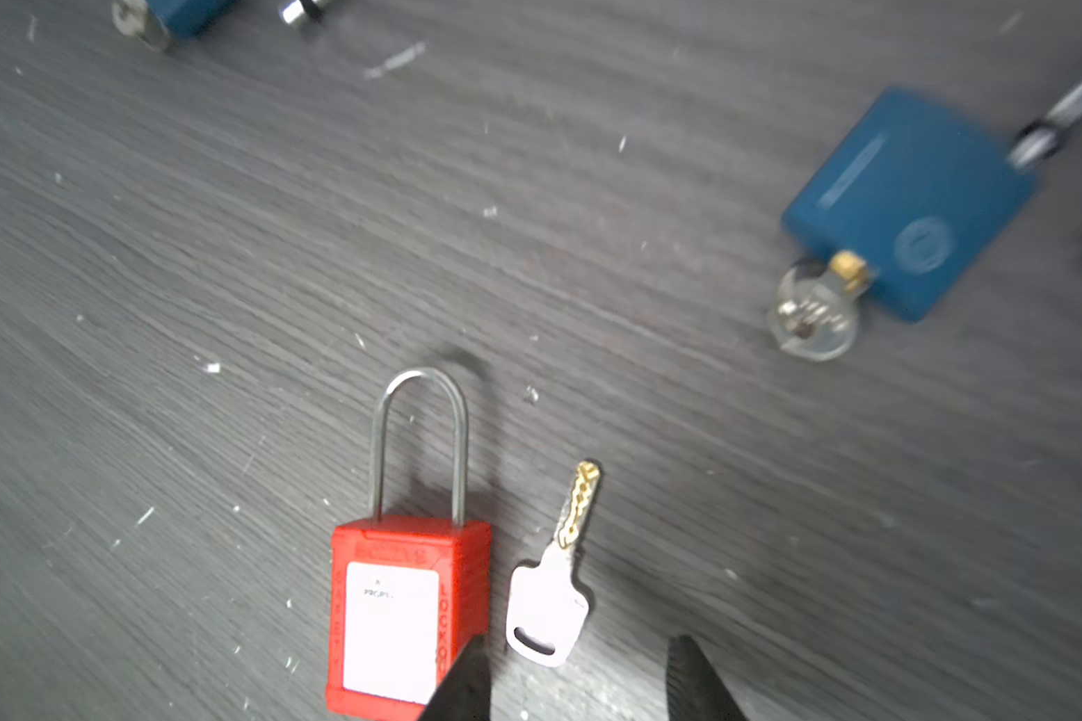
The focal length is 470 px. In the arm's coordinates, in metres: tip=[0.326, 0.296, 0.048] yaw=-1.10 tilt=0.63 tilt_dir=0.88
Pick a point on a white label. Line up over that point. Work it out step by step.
White label: pixel (392, 602)
Where the gripper would land: (611, 603)
Gap right in the picture ~ -0.053 m
Gap up in the picture ~ 0.002 m
Picture right, in the arm's axes = (cos(yaw), sin(yaw)) = (cos(-1.10), sin(-1.10)) = (0.454, -0.891)
Picture up, in the arm's axes = (-sin(yaw), cos(yaw)) = (0.891, 0.454)
Move = gap right * picture right + gap up * picture up = -0.053 * (0.454, -0.891) + 0.002 * (0.891, 0.454) = (-0.022, 0.048) m
Goal = tip + move = (0.326, 0.296) + (-0.022, 0.048) = (0.304, 0.344) m
Distance to move = sqrt((-0.022)**2 + 0.048**2) = 0.053 m
Lined up already (within 0.02 m)? 0.053 >= 0.02, so no
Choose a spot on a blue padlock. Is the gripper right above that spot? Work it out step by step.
Blue padlock: pixel (921, 188)
Where the gripper would land: (611, 603)
Gap right in the picture ~ 0.072 m
Gap up in the picture ~ 0.091 m
Picture right, in the arm's axes = (cos(yaw), sin(yaw)) = (cos(-1.10), sin(-1.10)) = (0.454, -0.891)
Picture up, in the arm's axes = (-sin(yaw), cos(yaw)) = (0.891, 0.454)
Move = gap right * picture right + gap up * picture up = 0.072 * (0.454, -0.891) + 0.091 * (0.891, 0.454) = (0.114, -0.023) m
Goal = tip + move = (0.326, 0.296) + (0.114, -0.023) = (0.440, 0.273) m
Distance to move = sqrt(0.114**2 + (-0.023)**2) = 0.116 m
Lined up (within 0.02 m)? 0.116 >= 0.02, so no
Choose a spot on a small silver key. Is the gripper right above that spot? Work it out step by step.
Small silver key: pixel (550, 608)
Where the gripper would land: (611, 603)
Gap right in the picture ~ -0.018 m
Gap up in the picture ~ -0.002 m
Picture right, in the arm's axes = (cos(yaw), sin(yaw)) = (cos(-1.10), sin(-1.10)) = (0.454, -0.891)
Picture up, in the arm's axes = (-sin(yaw), cos(yaw)) = (0.891, 0.454)
Move = gap right * picture right + gap up * picture up = -0.018 * (0.454, -0.891) + (-0.002) * (0.891, 0.454) = (-0.010, 0.015) m
Goal = tip + move = (0.326, 0.296) + (-0.010, 0.015) = (0.316, 0.311) m
Distance to move = sqrt((-0.010)**2 + 0.015**2) = 0.018 m
Lined up (within 0.02 m)? 0.018 < 0.02, so yes
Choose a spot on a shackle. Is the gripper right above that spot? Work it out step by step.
Shackle: pixel (429, 373)
Where the gripper would land: (611, 603)
Gap right in the picture ~ -0.049 m
Gap up in the picture ~ 0.058 m
Picture right, in the arm's axes = (cos(yaw), sin(yaw)) = (cos(-1.10), sin(-1.10)) = (0.454, -0.891)
Picture up, in the arm's axes = (-sin(yaw), cos(yaw)) = (0.891, 0.454)
Move = gap right * picture right + gap up * picture up = -0.049 * (0.454, -0.891) + 0.058 * (0.891, 0.454) = (0.029, 0.070) m
Goal = tip + move = (0.326, 0.296) + (0.029, 0.070) = (0.355, 0.366) m
Distance to move = sqrt(0.029**2 + 0.070**2) = 0.076 m
Lined up (within 0.02 m)? 0.076 >= 0.02, so no
